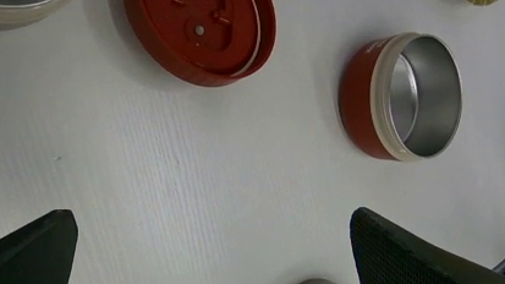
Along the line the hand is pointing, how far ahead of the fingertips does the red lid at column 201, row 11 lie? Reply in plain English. Looking down the gripper's axis, the fingertips are behind the red lid at column 201, row 11 by 21.3 cm.
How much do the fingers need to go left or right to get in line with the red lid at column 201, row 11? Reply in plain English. The off-center distance of the red lid at column 201, row 11 from the gripper centerline is 0.6 cm left.
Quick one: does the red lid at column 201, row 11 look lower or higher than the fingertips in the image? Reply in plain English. The red lid at column 201, row 11 is higher in the image.
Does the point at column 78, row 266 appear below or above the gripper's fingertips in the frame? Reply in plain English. The point at column 78, row 266 appears below the gripper's fingertips in the frame.
